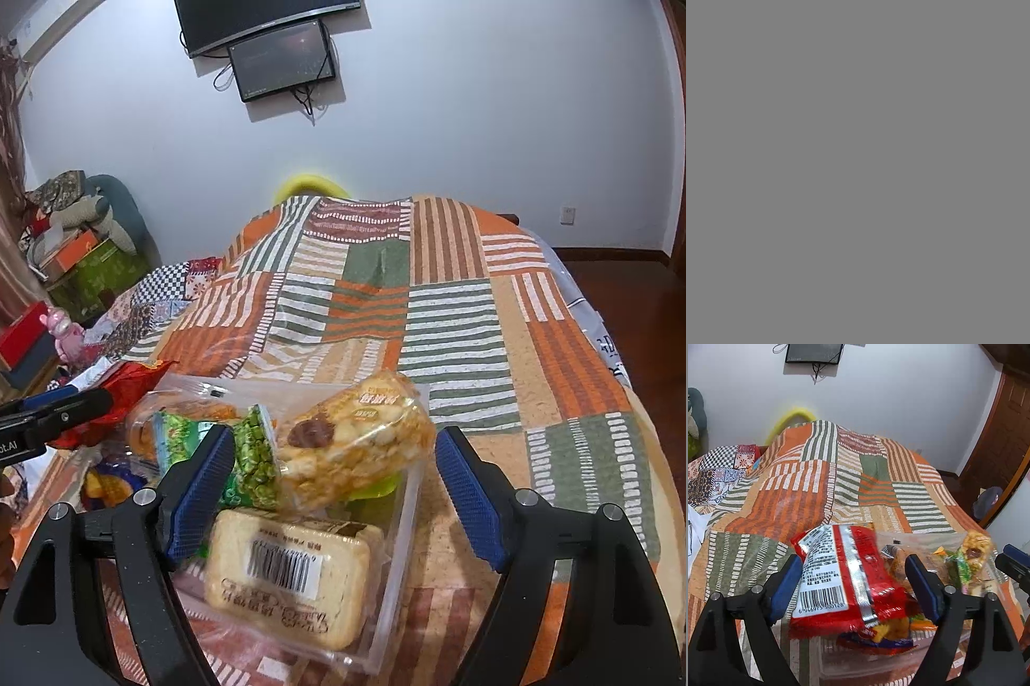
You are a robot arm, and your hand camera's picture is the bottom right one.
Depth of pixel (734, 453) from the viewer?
57.7 cm, roughly.
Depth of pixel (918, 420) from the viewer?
134.9 cm, roughly.
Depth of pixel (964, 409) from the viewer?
128.3 cm, roughly.
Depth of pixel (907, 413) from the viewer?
128.4 cm, roughly.
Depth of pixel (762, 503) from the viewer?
31.4 cm, roughly.
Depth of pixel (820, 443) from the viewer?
45.2 cm, roughly.
